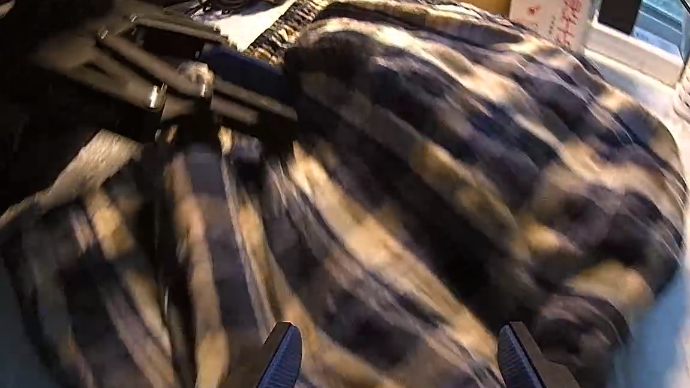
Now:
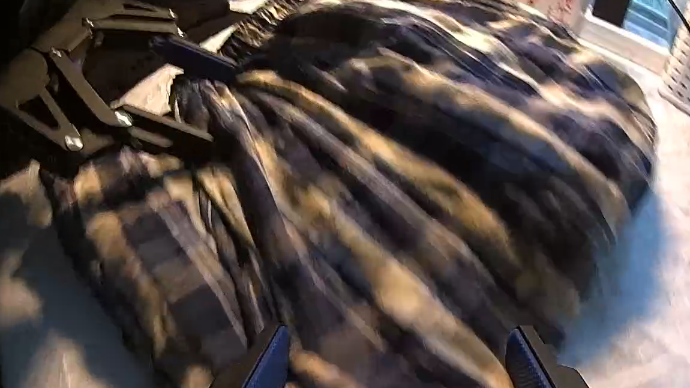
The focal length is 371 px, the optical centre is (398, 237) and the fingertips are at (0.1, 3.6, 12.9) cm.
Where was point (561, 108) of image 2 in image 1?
[584, 182]
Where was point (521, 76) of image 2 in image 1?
[541, 134]
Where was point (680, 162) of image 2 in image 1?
out of view
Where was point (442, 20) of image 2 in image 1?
[448, 59]
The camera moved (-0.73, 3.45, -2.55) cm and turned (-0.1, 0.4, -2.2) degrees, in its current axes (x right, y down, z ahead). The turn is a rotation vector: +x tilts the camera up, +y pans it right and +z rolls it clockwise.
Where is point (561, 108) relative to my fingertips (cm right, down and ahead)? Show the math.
Same point in image 1: (584, 182)
Lens distortion: too large to triangulate
Depth ≈ 14.3 cm
Right of the camera ≈ 7.1 cm
Down from the camera ≈ -5.6 cm
Offset = (right, down, depth) − fingertips = (7.1, -5.6, 14.3) − (0.1, 3.6, 12.9) = (7.0, -9.2, 1.4) cm
If I closed now, would that point be between the fingertips? no
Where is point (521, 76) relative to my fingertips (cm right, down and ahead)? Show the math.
Same point in image 1: (541, 134)
Lens distortion: too large to triangulate
Depth ≈ 15.3 cm
Right of the camera ≈ 5.7 cm
Down from the camera ≈ -7.4 cm
Offset = (right, down, depth) − fingertips = (5.7, -7.4, 15.3) − (0.1, 3.6, 12.9) = (5.6, -11.0, 2.4) cm
If I closed now, would that point be between the fingertips? no
